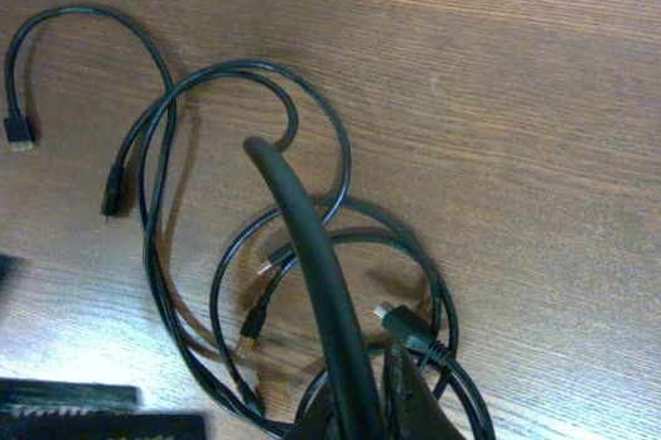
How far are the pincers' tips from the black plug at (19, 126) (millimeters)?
Roughly 384 mm

